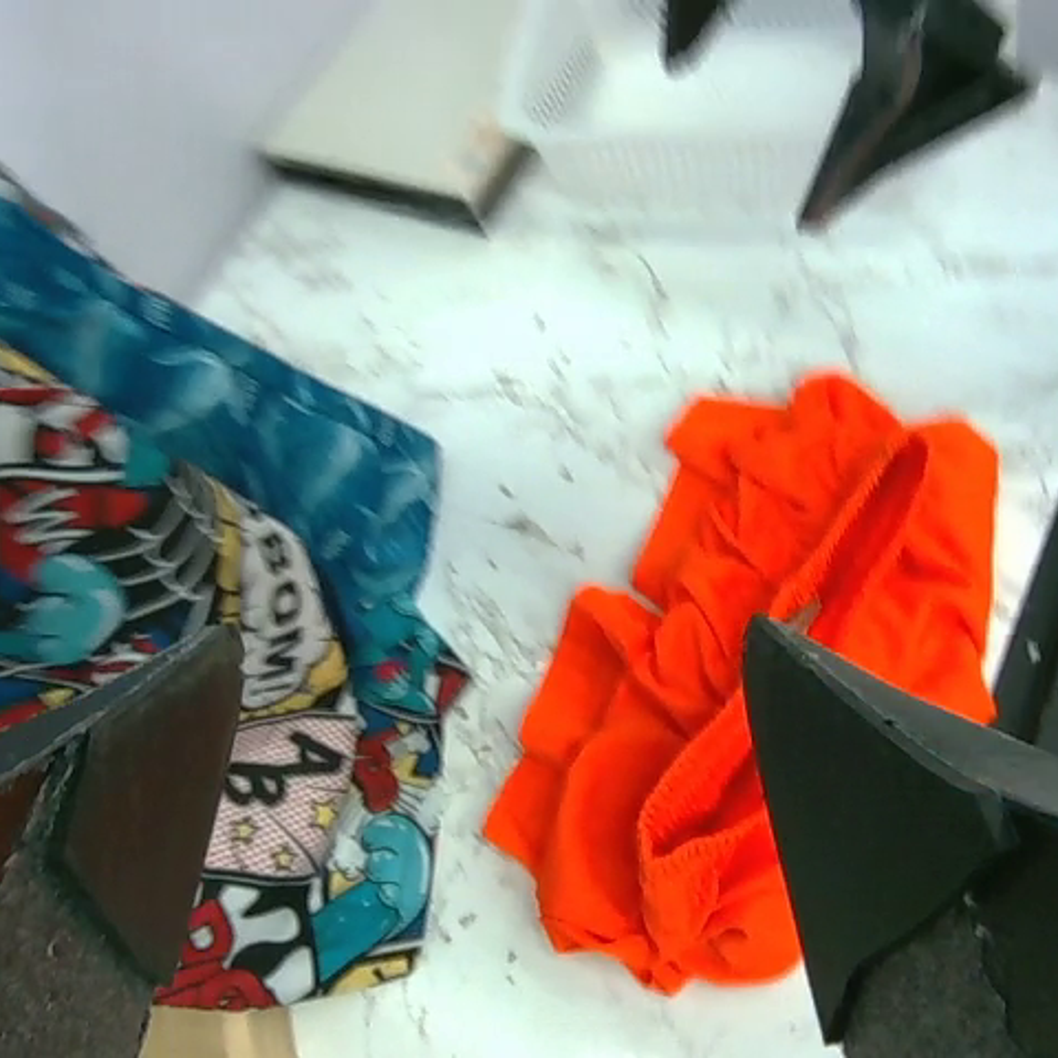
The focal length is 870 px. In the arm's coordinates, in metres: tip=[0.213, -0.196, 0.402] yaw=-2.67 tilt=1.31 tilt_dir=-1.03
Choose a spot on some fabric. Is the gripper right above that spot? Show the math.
Fabric: at (836, 519)
Where the gripper would land: (655, 822)
Gap right in the image ~ 0.118 m
Gap up in the image ~ 0.176 m
Image right, in the arm's axes = (cos(yaw), sin(yaw)) = (cos(-2.67), sin(-2.67)) = (-0.891, -0.454)
Image up, in the arm's axes = (-sin(yaw), cos(yaw)) = (0.454, -0.891)
Move = gap right * image right + gap up * image up = 0.118 * (-0.891, -0.454) + 0.176 * (0.454, -0.891) = (-0.025, -0.210) m
Goal = tip + move = (0.213, -0.196) + (-0.025, -0.210) = (0.188, -0.406) m
Distance to move = sqrt((-0.025)**2 + (-0.210)**2) = 0.211 m
Lined up (within 0.02 m)? 0.211 >= 0.02, so no
